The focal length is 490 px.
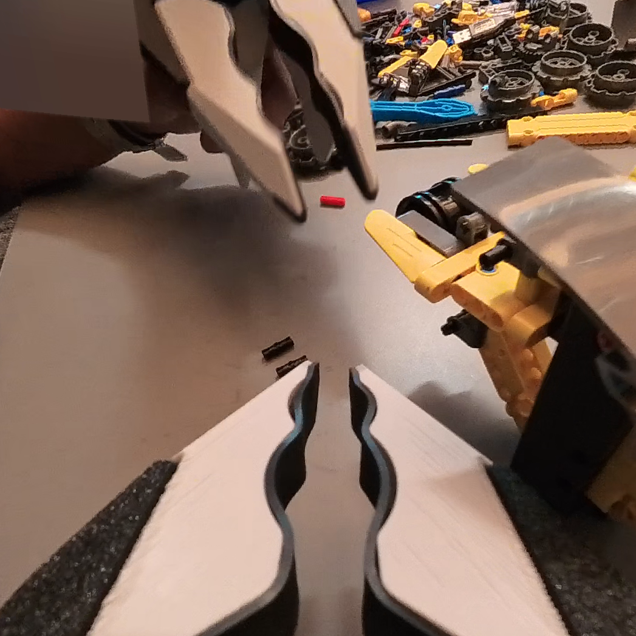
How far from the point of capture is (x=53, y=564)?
71mm

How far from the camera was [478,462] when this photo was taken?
0.296 feet

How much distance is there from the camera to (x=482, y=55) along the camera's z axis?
436mm

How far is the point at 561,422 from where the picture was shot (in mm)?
134

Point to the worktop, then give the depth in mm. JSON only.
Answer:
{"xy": [147, 288], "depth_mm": 298}

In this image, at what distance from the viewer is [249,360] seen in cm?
24.4

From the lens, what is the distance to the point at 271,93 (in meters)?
0.283

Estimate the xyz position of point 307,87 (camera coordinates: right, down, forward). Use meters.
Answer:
(-0.003, -0.098, 0.249)

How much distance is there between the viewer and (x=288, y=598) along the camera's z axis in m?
0.067

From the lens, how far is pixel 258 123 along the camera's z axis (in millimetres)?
210
